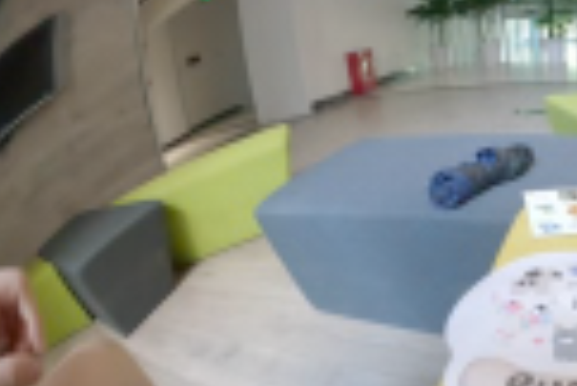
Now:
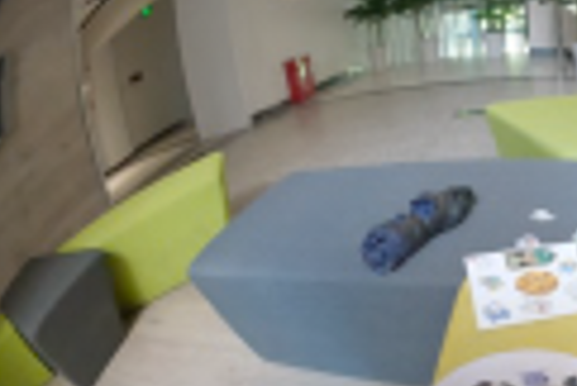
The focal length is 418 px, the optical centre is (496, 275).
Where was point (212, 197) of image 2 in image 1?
[276, 161]
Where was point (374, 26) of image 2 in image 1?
[436, 26]
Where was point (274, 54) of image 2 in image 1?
[336, 46]
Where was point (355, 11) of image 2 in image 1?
[417, 11]
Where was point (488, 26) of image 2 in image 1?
[549, 33]
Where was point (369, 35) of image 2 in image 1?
[431, 35]
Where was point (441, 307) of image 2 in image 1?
[496, 244]
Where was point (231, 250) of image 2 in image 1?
[300, 194]
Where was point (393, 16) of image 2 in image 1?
[455, 18]
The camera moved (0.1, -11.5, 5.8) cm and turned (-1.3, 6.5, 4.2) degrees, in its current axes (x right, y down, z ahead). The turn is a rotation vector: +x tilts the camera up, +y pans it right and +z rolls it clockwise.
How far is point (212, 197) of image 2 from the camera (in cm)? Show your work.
Same point in image 1: (276, 161)
Lens distortion: too large to triangulate
Estimated depth: about 124.3 cm
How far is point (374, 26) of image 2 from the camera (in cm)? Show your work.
Same point in image 1: (436, 26)
Lens distortion: too large to triangulate
Estimated depth: about 528.1 cm
